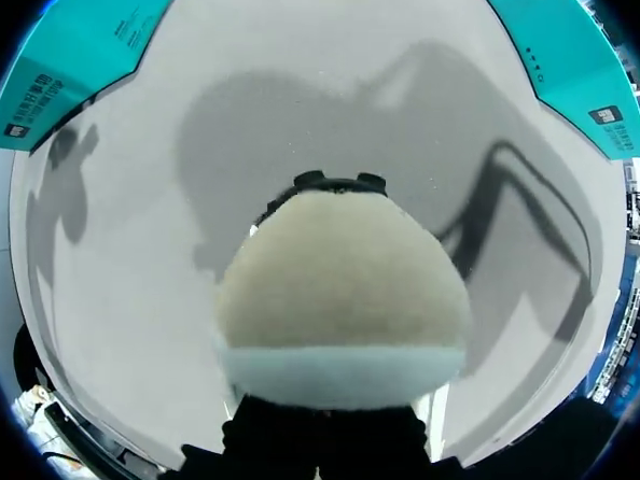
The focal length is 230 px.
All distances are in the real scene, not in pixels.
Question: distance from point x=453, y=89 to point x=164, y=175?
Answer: 8.8 inches.

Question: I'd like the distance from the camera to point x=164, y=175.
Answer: 5.1 inches.

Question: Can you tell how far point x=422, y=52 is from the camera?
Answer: 4.8 inches.

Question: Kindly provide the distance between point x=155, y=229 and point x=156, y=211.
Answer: 0.5 inches.

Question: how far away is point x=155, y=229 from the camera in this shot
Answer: 5.3 inches.

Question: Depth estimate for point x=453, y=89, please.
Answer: 4.9 inches.

